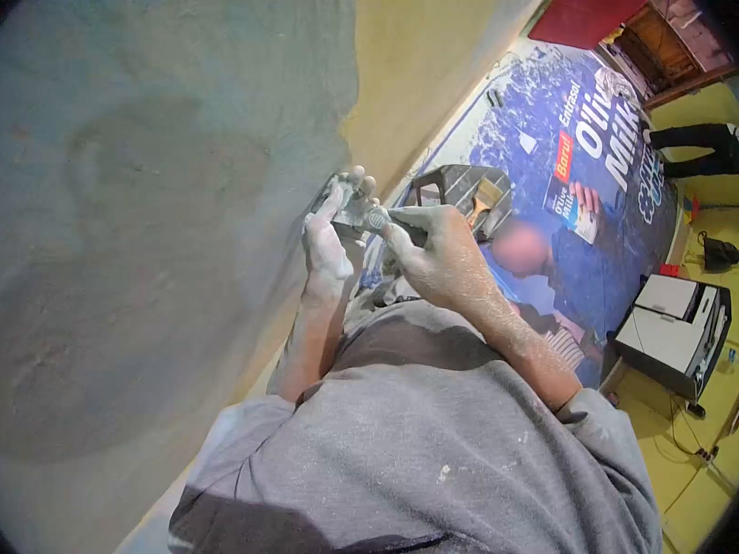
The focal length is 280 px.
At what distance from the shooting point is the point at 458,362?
269 millimetres

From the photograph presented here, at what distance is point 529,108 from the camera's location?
127.0 centimetres

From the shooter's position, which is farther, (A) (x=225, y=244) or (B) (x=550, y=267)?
(B) (x=550, y=267)

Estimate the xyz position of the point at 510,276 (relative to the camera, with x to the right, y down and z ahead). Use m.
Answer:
(0.748, -0.002, 1.377)

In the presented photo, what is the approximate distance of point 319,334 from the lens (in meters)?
0.334

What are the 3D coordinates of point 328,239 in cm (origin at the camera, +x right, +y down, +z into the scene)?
(-4.5, -4.2, 31.0)

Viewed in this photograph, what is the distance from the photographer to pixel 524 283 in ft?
4.515

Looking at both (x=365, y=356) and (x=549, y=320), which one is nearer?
(x=365, y=356)

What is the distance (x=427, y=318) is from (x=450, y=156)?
1.221m

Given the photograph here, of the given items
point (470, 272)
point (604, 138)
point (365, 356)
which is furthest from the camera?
point (604, 138)

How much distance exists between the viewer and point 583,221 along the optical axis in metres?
1.336

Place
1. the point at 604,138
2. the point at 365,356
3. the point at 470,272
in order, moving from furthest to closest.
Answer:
1. the point at 604,138
2. the point at 365,356
3. the point at 470,272

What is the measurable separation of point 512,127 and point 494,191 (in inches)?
30.89

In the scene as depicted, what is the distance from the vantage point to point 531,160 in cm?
130.8

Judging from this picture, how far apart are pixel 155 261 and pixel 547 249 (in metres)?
1.636

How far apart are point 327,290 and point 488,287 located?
0.586ft

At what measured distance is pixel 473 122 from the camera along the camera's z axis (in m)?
1.286

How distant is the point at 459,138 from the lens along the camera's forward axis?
1297 mm

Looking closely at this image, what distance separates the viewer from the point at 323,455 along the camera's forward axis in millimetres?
170

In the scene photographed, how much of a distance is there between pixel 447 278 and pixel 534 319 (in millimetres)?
1481

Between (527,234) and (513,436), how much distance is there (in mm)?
1415

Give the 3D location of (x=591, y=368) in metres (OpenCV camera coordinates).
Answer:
(1.572, 0.635, 1.460)

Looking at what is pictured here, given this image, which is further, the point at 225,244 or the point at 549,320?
the point at 549,320
